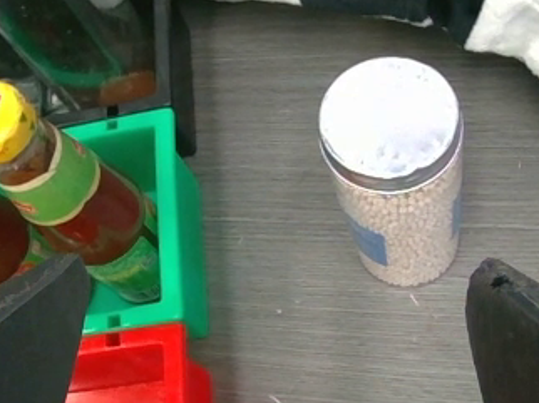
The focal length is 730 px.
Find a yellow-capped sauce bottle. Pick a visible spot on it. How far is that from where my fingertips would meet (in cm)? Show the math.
Where the fingertips would meet: at (269, 274), depth ≈ 14.9 cm
Yellow-capped sauce bottle: at (77, 201), depth ≈ 31.9 cm
Ahead = object depth − fingertip depth = 31.9 − 14.9 = 17.0 cm
Right of the fingertips ≈ -8.8 cm
Down from the fingertips ≈ -1.1 cm
Straight-line distance = √(ahead² + right² + down²) = √(17.0² + (-8.8)² + (-1.1)²) = 19.2 cm
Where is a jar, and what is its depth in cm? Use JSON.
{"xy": [389, 117], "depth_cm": 29.0}
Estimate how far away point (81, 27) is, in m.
0.358
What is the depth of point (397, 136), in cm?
28.6
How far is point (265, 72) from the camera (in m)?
0.490
